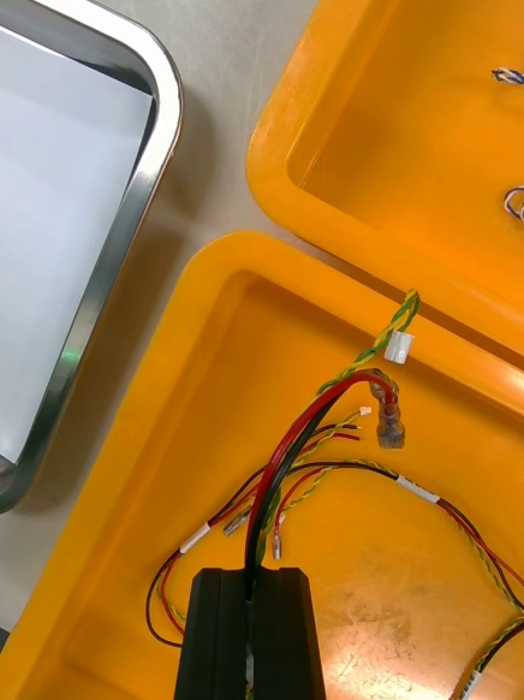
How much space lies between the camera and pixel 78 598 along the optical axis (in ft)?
0.770

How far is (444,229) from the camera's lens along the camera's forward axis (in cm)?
23.3

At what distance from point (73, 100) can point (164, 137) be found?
0.066 metres

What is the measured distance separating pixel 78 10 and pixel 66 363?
6.14 inches

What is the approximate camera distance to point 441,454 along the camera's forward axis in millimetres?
250

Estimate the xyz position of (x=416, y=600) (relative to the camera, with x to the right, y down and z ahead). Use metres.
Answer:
(0.087, 0.141, 0.265)

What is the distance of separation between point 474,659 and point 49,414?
271mm

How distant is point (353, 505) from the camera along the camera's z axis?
0.258 metres

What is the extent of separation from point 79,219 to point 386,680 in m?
0.311

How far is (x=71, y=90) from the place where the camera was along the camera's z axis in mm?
232

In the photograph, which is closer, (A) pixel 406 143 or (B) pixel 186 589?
(A) pixel 406 143

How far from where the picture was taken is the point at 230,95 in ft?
0.764

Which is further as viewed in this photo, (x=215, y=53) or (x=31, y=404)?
(x=31, y=404)

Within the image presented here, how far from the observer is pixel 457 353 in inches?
7.04

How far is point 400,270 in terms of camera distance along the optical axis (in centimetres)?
17.6

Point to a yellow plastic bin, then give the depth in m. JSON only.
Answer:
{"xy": [119, 450], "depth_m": 0.195}

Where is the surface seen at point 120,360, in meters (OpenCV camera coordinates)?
(-0.078, 0.006, 0.260)

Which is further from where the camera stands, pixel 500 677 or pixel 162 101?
pixel 500 677
